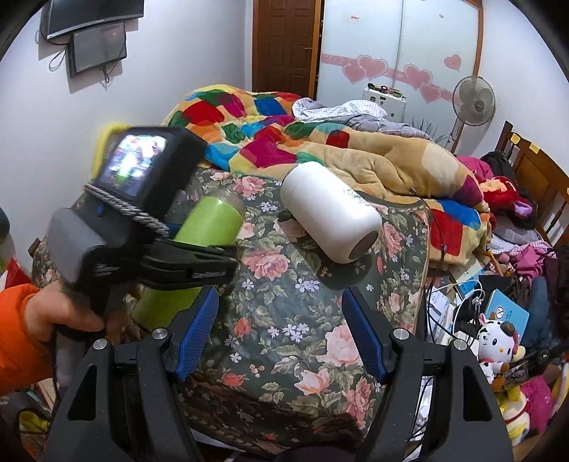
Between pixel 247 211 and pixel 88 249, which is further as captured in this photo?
pixel 247 211

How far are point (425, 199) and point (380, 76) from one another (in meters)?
1.70

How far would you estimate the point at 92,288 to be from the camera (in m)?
0.07

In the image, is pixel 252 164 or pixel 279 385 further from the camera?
pixel 252 164

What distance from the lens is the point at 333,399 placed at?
0.17 meters

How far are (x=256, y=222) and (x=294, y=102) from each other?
90.9cm

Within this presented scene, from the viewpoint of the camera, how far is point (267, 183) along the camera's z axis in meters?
0.40

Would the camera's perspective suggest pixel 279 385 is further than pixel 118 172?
Yes

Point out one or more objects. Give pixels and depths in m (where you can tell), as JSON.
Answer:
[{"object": "green cup", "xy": [209, 222]}, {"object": "white flask", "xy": [331, 211], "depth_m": 0.246}, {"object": "patchwork blanket", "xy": [270, 139], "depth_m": 0.663}]

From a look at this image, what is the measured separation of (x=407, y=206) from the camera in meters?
0.47

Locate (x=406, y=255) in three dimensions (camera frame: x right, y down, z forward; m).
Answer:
(0.233, 0.036, 0.349)

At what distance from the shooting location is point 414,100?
1.43 m

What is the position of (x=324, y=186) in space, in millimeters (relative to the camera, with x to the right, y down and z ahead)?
(58, -61, 264)

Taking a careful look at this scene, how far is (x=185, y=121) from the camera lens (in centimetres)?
71.2

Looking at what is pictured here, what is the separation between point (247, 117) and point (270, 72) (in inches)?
81.63

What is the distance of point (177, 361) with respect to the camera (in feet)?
0.20

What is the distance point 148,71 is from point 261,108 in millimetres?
1075

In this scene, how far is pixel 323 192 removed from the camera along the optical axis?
0.26 metres
